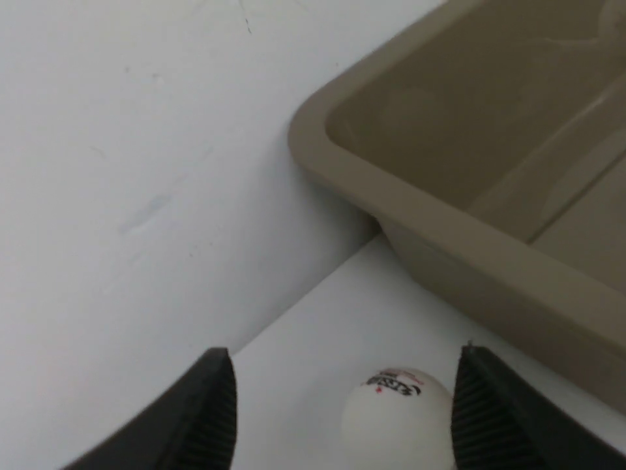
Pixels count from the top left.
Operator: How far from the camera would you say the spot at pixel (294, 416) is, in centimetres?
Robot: approximately 23.8 centimetres
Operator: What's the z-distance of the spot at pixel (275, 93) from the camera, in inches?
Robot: approximately 8.4 inches
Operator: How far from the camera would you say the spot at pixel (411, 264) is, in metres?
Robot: approximately 0.243 metres
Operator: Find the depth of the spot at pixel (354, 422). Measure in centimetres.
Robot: approximately 19.1 centimetres
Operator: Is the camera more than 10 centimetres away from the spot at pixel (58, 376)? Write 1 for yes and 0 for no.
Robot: 1
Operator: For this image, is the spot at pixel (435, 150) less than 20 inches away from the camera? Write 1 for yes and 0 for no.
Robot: 1
